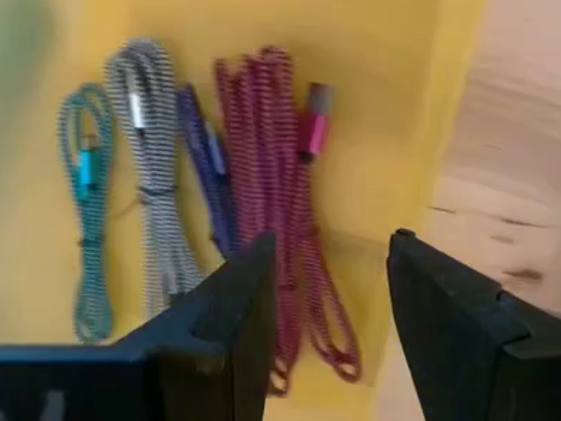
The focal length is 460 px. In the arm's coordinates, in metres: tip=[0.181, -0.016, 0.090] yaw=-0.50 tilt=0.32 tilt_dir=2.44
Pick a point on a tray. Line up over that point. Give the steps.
Tray: pixel (413, 81)
Spot straight below the gripper: (388, 151)
Error right in the image ≈ 0.007 m
Error up in the image ≈ 0.030 m
Image right, in the arm's axes = (cos(yaw), sin(yaw)) = (cos(-0.50), sin(-0.50)) = (0.878, -0.479)
Image up, in the arm's axes = (-sin(yaw), cos(yaw)) = (0.479, 0.878)
Move = error right × image right + error up × image up = 0.007 × (0.878, -0.479) + 0.030 × (0.479, 0.878) = (0.021, 0.023) m
New position = tip + move = (0.181, -0.016) + (0.021, 0.023) = (0.202, 0.007) m
Length of the move = √(0.021² + 0.023²) = 0.031 m
Lined up already (within 0.02 m)? 0.031 ≥ 0.02, so no
